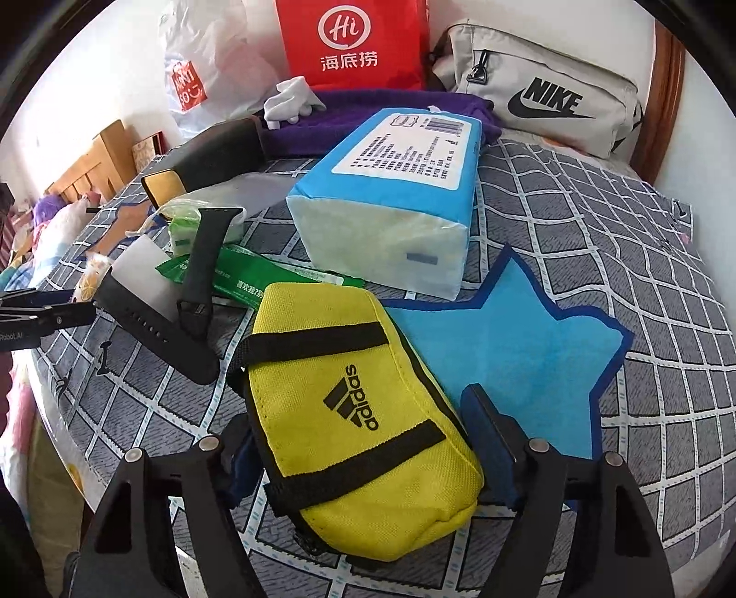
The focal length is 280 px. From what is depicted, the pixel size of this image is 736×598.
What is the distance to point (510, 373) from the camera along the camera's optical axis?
0.12 metres

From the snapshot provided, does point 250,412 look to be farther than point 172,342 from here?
No

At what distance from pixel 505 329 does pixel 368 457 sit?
0.312 feet

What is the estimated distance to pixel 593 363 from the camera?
0.11 meters

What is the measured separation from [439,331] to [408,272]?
0.03 meters

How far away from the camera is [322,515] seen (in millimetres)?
63

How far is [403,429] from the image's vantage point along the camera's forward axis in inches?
3.40

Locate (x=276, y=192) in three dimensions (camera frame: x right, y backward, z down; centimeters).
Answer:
(-7.5, -19.5, -9.3)

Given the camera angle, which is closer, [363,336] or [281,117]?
[363,336]

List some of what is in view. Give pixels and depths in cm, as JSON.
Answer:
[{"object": "blue tissue pack", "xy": [391, 202], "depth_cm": 11.4}, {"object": "green sachet", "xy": [258, 280], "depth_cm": 15.0}]

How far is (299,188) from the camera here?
12.7cm

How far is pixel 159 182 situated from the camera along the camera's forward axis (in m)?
0.18

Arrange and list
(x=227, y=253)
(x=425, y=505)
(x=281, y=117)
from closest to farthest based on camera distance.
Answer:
(x=425, y=505) < (x=227, y=253) < (x=281, y=117)

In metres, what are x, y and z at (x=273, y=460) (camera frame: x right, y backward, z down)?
(-0.029, -0.070, 0.042)

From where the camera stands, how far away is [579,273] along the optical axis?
0.478ft

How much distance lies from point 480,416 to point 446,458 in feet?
0.06

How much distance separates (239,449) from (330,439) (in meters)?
0.03

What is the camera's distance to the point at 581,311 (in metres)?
0.13
